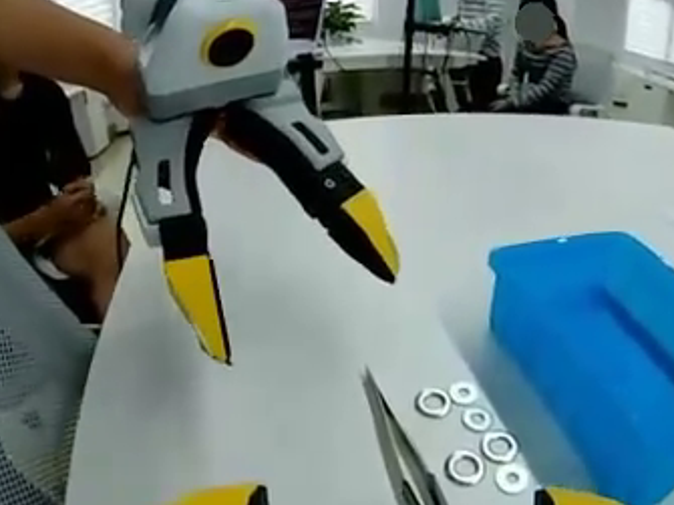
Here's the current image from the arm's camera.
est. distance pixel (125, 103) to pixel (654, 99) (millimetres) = 3287
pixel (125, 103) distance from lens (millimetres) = 209
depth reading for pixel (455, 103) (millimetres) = 2188
